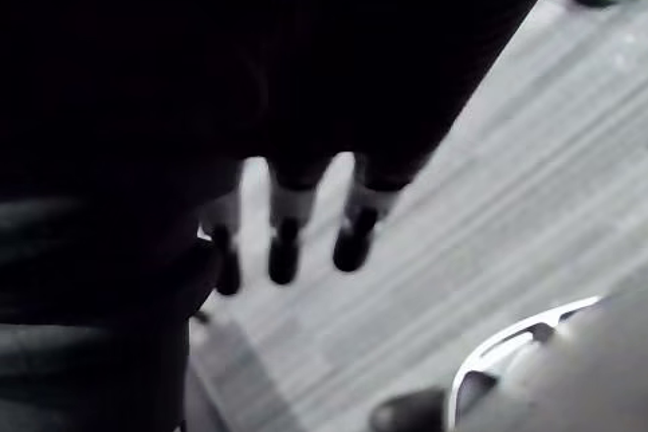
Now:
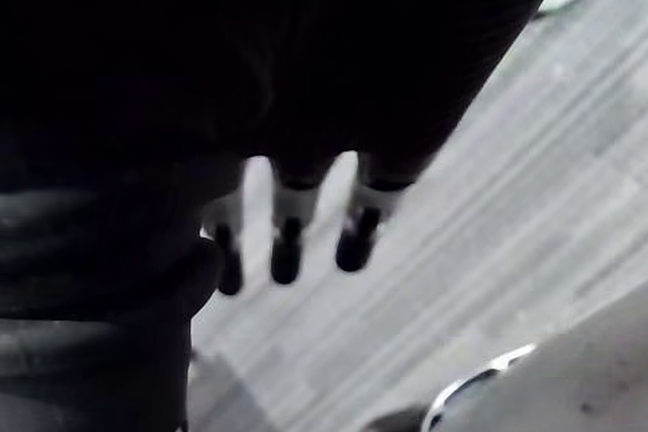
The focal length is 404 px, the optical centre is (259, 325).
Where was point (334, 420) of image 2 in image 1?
[348, 396]
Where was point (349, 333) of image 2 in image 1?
[373, 308]
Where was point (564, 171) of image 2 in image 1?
[615, 162]
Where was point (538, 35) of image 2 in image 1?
[603, 23]
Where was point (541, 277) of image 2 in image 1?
[580, 268]
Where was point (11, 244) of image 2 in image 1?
on the gripper
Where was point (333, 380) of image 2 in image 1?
[351, 355]
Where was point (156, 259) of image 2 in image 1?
on the gripper
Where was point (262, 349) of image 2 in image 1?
[279, 317]
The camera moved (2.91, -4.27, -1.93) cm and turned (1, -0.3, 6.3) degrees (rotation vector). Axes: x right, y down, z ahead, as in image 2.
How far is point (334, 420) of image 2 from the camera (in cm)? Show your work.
In image 1: (348, 396)
Lens distortion: small
Without the rotation = (348, 396) rotated by (-1, 0.3, -6.3) degrees = (358, 393)
Shift in y = 393 − 420 = -27 px
Pixels from centre = 393 − 325 = 68 px
Depth = (focal length × move down − pixels from centre × move ahead) ÷ shift = (404 × (-4.27) − 68 × (-1.93)) ÷ (-27) = (-1725.08 − (-131.24)) ÷ (-27) = -1593.84 ÷ (-27) = 59.0 cm
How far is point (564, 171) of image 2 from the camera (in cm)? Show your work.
In image 1: (615, 162)
Lens distortion: small
Without the rotation = (615, 162) rotated by (-1, 0.3, -6.3) degrees = (596, 131)
Shift in y = 131 − 171 = -40 px
Pixels from centre = 131 − 325 = -194 px
Depth = (focal length × move down − pixels from centre × move ahead) ÷ shift = (404 × (-4.27) − (-194) × (-1.93)) ÷ (-40) = (-1725.08 − 374.42) ÷ (-40) = -2099.5 ÷ (-40) = 52.5 cm
